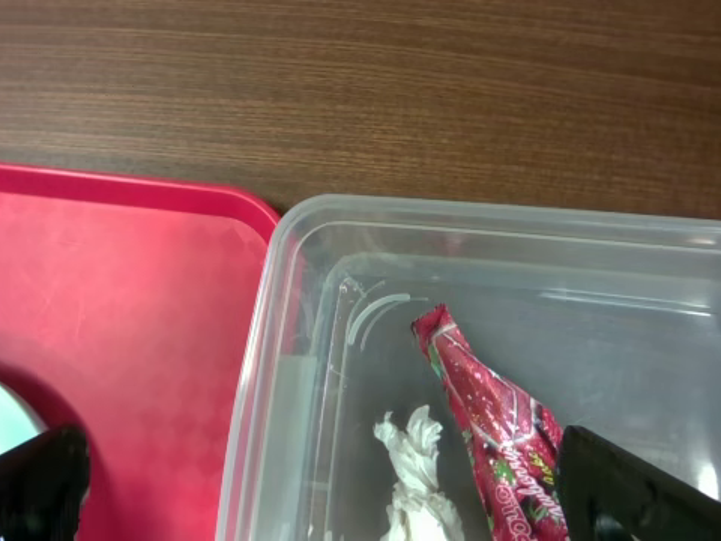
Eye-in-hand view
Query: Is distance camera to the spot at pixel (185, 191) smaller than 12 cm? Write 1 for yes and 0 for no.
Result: 0
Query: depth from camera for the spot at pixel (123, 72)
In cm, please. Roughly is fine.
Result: 28 cm
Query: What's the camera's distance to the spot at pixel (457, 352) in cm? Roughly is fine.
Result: 23 cm
